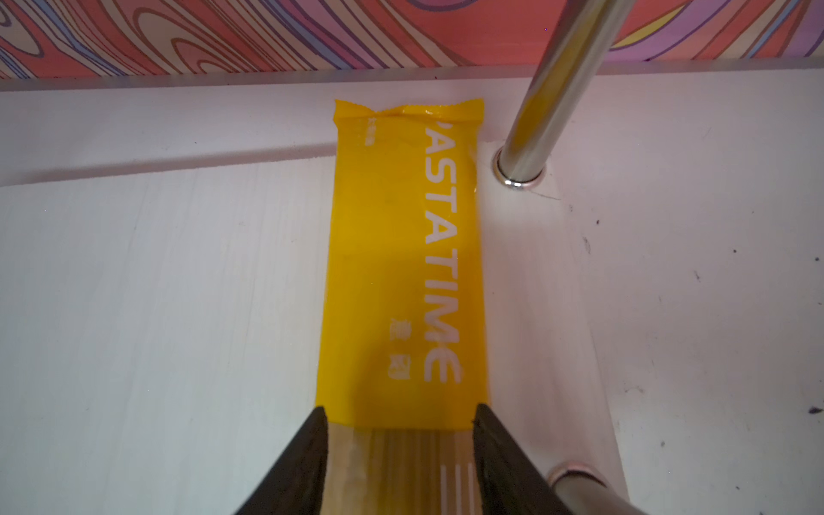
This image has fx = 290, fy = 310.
For the fingertips to be even with the chrome leg at (548, 89), the arm must advance 8.5 centimeters.
To center on the chrome leg at (548, 89), the arm must translate right.
As shown by the wrist cam, the gripper reaches the chrome leg at (548, 89) in aim by moving up.
